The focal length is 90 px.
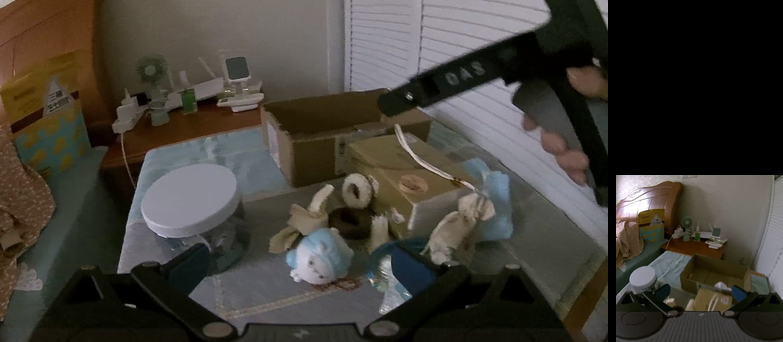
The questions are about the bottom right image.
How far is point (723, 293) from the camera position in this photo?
24.8 centimetres

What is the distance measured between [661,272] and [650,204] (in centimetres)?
94.1

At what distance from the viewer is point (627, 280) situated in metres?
0.505

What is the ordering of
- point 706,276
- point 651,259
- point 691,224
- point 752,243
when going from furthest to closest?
1. point 752,243
2. point 691,224
3. point 651,259
4. point 706,276

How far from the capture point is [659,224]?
0.781 m

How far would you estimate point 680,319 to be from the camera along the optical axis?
52mm

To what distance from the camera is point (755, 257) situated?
0.855 metres

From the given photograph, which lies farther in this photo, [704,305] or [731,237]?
[731,237]

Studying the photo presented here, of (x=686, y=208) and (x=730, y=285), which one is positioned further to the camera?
(x=686, y=208)

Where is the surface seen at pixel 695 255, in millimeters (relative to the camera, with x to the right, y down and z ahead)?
(-14, -13, 381)

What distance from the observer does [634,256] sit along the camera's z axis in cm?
61.8

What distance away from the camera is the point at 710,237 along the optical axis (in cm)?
82.9

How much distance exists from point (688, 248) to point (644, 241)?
0.434 m

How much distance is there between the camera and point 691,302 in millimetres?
238

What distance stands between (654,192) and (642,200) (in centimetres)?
22.9

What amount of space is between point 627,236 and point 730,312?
2.896ft

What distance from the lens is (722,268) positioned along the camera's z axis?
1.211ft

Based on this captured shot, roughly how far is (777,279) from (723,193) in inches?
31.87

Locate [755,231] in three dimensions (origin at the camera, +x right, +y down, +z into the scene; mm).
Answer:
(523, -264, 763)

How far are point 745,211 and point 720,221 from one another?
0.889 feet

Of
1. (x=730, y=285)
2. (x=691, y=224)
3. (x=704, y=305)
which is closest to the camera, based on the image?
(x=704, y=305)

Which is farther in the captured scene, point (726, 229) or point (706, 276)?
point (726, 229)

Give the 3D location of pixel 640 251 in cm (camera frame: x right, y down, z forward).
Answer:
(-47.1, -6.3, 66.4)
